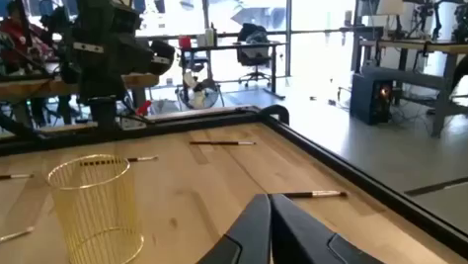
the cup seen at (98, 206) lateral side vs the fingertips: Left
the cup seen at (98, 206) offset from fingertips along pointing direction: 17.7 cm
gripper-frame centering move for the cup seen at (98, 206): Left 15.2 cm and down 10.0 cm
